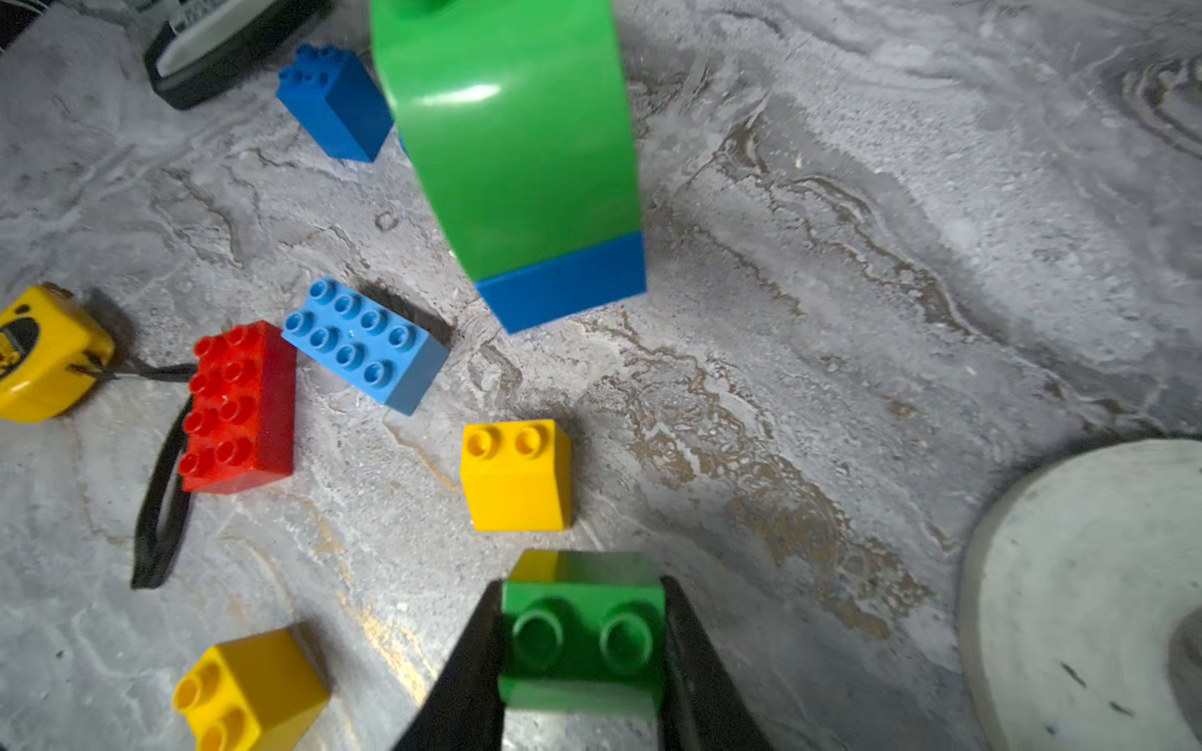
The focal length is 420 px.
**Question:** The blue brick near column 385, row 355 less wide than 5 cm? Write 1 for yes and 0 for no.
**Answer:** 1

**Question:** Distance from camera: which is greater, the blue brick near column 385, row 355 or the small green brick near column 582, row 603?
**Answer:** The blue brick

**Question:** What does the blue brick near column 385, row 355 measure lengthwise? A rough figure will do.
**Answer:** 7 cm

